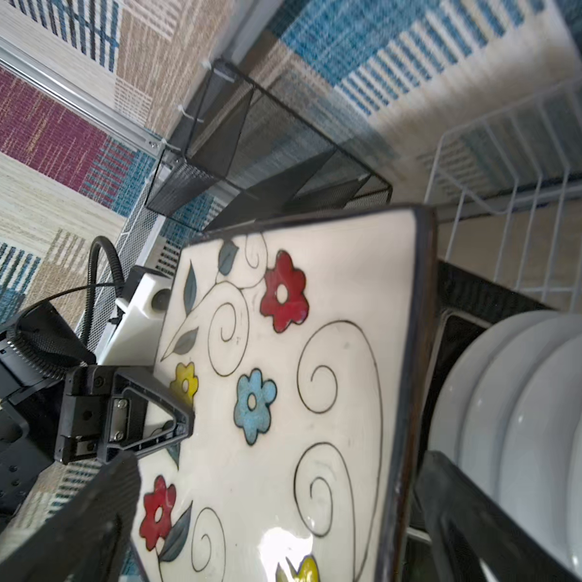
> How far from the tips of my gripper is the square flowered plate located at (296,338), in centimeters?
The gap is 7.4 centimeters.
